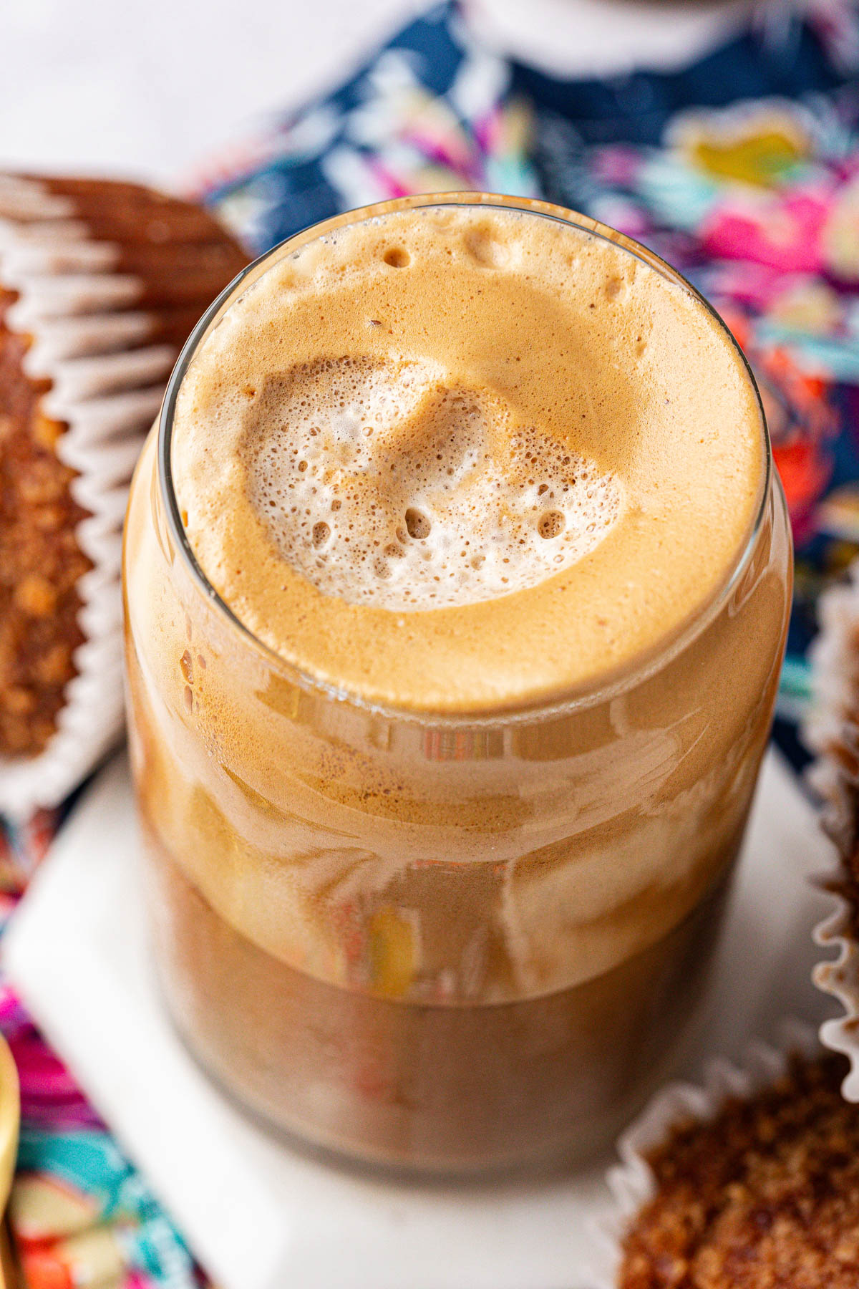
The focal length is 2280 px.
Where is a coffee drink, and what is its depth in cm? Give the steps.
Pixel: (451, 674)
Edges: (420, 1161), (482, 203)
Apparent size = √((482 − 420)² + (1161 − 203)²) = 960 px
Actual size ≈ 10.7 cm
Distance from the camera = focal length × actual size ÷ apparent size = 2280 × 10.7 ÷ 960 = 25.4 cm
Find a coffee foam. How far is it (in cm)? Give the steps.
Pixel: (480, 414)
Edges: (177, 455), (764, 455)
Apparent size = 764 − 177 = 587 px
Actual size ≈ 6.5 cm
Distance from the camera = focal length × actual size ÷ apparent size = 2280 × 6.5 ÷ 587 = 25.2 cm
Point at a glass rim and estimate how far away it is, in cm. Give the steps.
Pixel: (517, 708)
Edges: (223, 290), (681, 651)
Apparent size = √((681 − 223)² + (651 − 290)²) = 583 px
Actual size ≈ 6.2 cm
Distance from the camera = focal length × actual size ÷ apparent size = 2280 × 6.2 ÷ 583 = 24.2 cm
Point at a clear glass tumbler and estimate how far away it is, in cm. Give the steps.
Pixel: (434, 853)
Edges: (133, 760), (712, 939)
Apparent size = √((712 − 133)² + (939 − 760)²) = 606 px
Actual size ≈ 6.9 cm
Distance from the camera = focal length × actual size ÷ apparent size = 2280 × 6.9 ÷ 606 = 26.0 cm
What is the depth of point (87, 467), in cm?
33.0
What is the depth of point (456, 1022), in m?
0.27
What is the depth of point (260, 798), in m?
0.25
